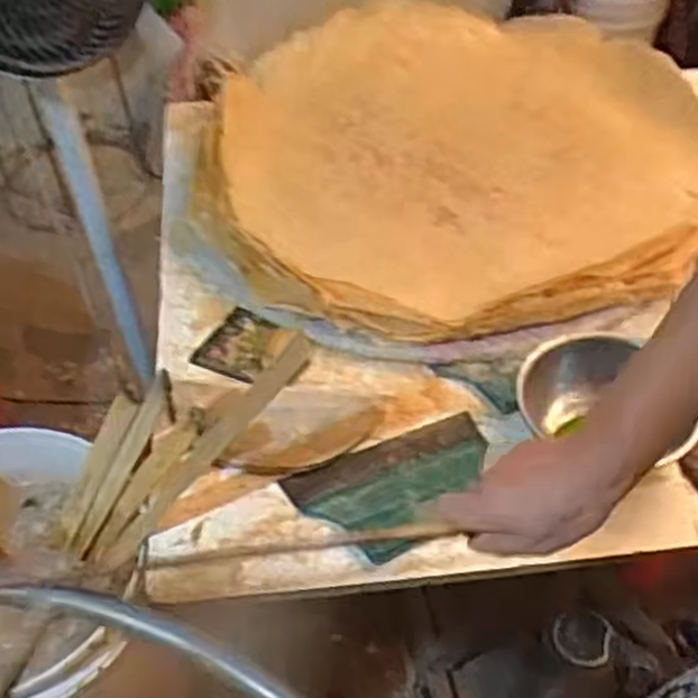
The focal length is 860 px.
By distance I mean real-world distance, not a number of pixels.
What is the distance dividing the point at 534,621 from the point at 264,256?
742 mm

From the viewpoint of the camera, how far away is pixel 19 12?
935 mm

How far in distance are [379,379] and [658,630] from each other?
29.20 inches

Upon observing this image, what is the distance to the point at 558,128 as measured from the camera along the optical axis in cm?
111.1

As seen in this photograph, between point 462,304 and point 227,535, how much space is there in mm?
334

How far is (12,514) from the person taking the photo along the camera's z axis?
0.87 m

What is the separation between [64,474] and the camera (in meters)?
0.88

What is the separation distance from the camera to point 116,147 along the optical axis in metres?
2.34

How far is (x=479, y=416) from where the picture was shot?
32.97 inches

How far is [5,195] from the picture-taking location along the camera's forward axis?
7.293 ft

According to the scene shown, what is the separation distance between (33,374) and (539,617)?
1.15 m

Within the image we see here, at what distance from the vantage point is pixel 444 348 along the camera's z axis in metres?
0.88

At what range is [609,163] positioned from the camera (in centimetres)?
105.5

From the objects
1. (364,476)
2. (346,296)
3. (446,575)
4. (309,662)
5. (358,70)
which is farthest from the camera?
(309,662)

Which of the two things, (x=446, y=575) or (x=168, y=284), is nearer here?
(x=446, y=575)

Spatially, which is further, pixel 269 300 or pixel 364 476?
pixel 269 300

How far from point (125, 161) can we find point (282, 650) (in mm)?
1460

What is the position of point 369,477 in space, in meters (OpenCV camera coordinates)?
(0.019, 0.118, 0.783)

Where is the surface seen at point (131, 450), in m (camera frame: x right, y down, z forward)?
(-0.196, 0.093, 0.789)

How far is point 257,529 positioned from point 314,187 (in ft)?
1.44

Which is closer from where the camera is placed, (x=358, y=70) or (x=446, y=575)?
(x=446, y=575)

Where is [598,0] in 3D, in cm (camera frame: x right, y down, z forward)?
(59.8, -82.6, 211.7)

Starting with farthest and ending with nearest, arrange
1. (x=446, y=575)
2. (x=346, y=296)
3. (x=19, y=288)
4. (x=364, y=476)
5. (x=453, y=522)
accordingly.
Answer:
(x=19, y=288)
(x=346, y=296)
(x=364, y=476)
(x=446, y=575)
(x=453, y=522)
